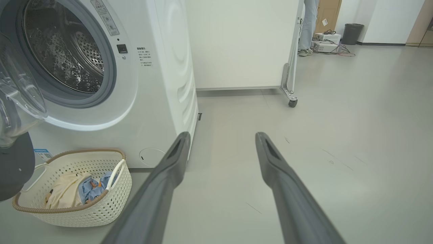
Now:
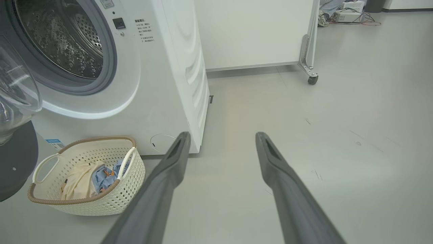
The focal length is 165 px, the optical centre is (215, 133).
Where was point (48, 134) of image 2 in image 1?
[39, 143]
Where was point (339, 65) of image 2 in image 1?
[317, 91]
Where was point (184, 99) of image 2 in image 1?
[175, 116]
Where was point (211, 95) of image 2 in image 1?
[199, 113]
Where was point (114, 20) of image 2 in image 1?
[118, 45]
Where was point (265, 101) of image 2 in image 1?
[250, 120]
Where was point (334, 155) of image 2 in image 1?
[309, 172]
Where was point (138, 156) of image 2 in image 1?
[126, 169]
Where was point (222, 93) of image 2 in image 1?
[211, 111]
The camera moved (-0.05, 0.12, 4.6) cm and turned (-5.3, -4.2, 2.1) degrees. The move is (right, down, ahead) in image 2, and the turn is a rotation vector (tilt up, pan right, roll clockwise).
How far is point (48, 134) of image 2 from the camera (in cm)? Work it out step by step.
Match in image 1: (39, 143)
Lens distortion: too large to triangulate
Estimated depth ≈ 57.1 cm
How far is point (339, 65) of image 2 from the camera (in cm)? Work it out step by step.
Match in image 1: (317, 91)
Lens distortion: small
Without the rotation = (317, 91) rotated by (5.3, 4.2, -2.1) degrees = (336, 67)
Disparity in x = 336 - 339 = -3 px, too small to triangulate
Estimated depth ≈ 104.5 cm
